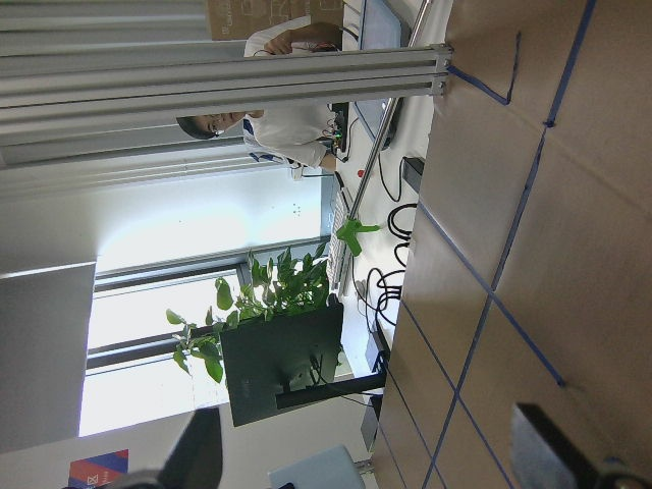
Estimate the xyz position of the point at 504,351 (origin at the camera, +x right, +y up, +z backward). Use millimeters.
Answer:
(244, -148, -654)

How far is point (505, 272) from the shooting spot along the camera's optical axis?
0.623 metres

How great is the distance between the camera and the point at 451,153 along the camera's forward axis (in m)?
0.699

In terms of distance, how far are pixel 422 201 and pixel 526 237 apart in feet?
0.879

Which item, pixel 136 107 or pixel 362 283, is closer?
pixel 136 107

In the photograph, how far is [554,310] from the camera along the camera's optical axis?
544mm

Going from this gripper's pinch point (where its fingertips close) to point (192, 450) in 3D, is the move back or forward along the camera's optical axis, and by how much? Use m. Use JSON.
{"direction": "back", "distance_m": 0.042}

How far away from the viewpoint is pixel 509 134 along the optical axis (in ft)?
1.865

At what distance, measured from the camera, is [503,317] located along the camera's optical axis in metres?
0.643

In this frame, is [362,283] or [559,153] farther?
[362,283]

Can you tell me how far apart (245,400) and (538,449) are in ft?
4.197

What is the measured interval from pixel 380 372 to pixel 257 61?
1.009 metres

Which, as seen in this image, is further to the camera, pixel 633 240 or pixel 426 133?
pixel 426 133

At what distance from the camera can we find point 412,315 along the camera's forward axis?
37.18 inches

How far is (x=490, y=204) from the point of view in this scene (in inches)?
24.83

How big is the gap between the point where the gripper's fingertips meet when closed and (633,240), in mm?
381

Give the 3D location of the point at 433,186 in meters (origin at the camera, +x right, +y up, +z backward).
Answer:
(0.171, 0.094, -0.771)

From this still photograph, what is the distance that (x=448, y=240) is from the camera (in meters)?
0.753

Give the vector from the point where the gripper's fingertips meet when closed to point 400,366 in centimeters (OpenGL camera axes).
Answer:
(15.0, -21.3, -89.4)

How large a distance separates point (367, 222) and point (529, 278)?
0.771 meters

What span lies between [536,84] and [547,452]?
0.484 metres

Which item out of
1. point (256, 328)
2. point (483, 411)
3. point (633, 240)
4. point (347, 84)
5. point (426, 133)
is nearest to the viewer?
point (633, 240)

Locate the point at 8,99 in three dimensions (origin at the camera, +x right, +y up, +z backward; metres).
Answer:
(-0.353, 0.161, -0.520)

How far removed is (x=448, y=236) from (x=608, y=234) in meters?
0.307

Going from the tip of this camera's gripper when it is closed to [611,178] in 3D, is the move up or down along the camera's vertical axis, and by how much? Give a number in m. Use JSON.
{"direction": "up", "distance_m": 0.119}

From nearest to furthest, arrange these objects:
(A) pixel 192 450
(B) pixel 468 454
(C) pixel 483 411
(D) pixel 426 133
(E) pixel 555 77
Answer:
(A) pixel 192 450 < (E) pixel 555 77 < (C) pixel 483 411 < (B) pixel 468 454 < (D) pixel 426 133

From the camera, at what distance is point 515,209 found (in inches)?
22.90
